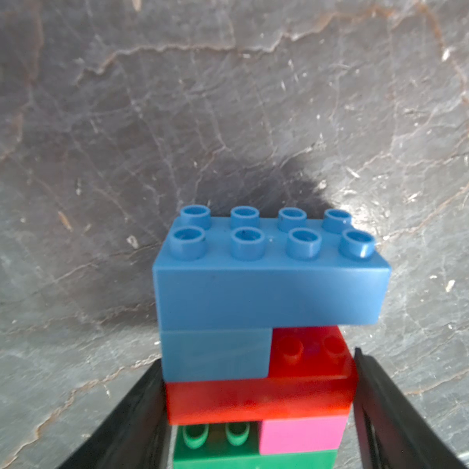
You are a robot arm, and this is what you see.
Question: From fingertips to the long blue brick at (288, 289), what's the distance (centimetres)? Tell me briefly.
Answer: Measured at the fingertips, my distance to the long blue brick at (288, 289) is 4.5 cm.

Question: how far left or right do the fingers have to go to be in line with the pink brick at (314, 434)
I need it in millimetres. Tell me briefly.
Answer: Laterally, the pink brick at (314, 434) lies away from the gripper tips by 19 mm right.

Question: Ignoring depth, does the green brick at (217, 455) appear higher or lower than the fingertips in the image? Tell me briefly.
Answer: The green brick at (217, 455) is lower in the image.

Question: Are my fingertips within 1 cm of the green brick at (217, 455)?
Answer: no

